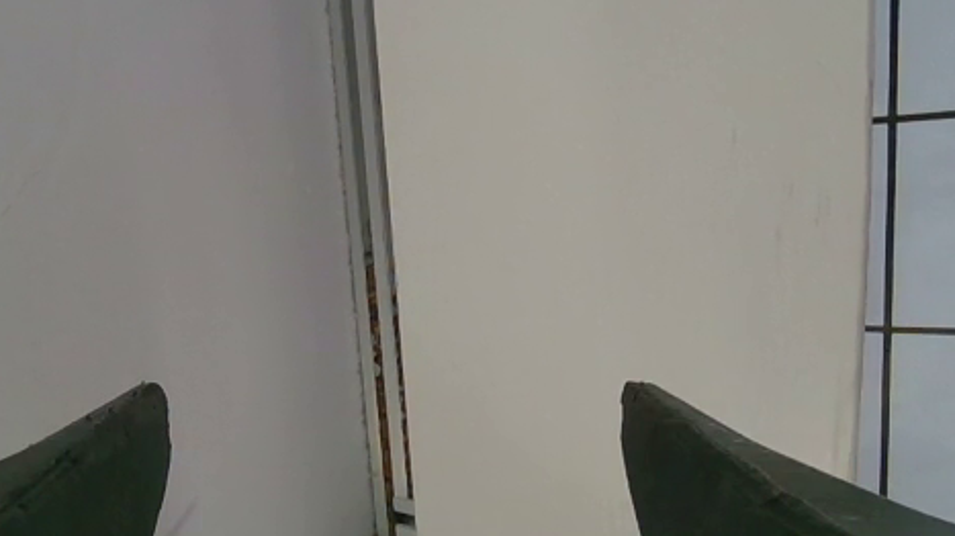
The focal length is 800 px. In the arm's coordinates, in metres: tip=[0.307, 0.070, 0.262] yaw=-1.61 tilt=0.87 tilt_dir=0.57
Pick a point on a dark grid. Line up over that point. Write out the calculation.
Dark grid: pixel (892, 119)
Spot straight below the gripper: (713, 250)
Error right in the image ≈ 0.063 m
Error up in the image ≈ 0.056 m
Image right, in the arm's axes = (cos(yaw), sin(yaw)) = (cos(-1.61), sin(-1.61)) = (-0.039, -0.999)
Image up, in the arm's axes = (-sin(yaw), cos(yaw)) = (0.999, -0.039)
Move = error right × image right + error up × image up = 0.063 × (-0.039, -0.999) + 0.056 × (0.999, -0.039) = (0.053, -0.065) m
New position = tip + move = (0.307, 0.070) + (0.053, -0.065) = (0.360, 0.005) m
Length of the move = √(0.053² + (-0.065)²) = 0.084 m
Lined up already (within 0.02 m)? 0.084 ≥ 0.02, so no
